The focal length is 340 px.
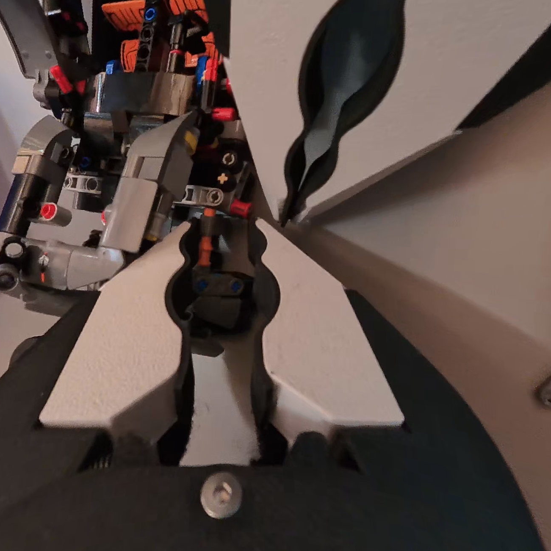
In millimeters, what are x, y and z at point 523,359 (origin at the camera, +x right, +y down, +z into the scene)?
(84, 28, 137)

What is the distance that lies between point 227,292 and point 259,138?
0.208 ft

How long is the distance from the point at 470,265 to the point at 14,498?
149mm

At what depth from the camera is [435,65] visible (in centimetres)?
7.3

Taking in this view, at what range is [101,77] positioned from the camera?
12.6 cm

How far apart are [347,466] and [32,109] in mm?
257

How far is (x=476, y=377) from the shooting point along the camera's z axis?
14.0 cm

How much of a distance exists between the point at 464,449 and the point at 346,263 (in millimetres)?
92

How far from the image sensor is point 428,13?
6.6cm

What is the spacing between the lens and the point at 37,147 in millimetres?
113

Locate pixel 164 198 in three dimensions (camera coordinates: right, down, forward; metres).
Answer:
(-0.038, -0.026, 0.108)

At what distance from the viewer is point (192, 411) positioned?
16.1 cm

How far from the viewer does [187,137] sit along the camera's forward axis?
4.45 inches

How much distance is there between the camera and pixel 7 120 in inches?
7.85

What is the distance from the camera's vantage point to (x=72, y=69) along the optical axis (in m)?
0.127

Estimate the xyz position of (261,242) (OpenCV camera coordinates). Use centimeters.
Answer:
(-0.6, -1.2, 11.7)
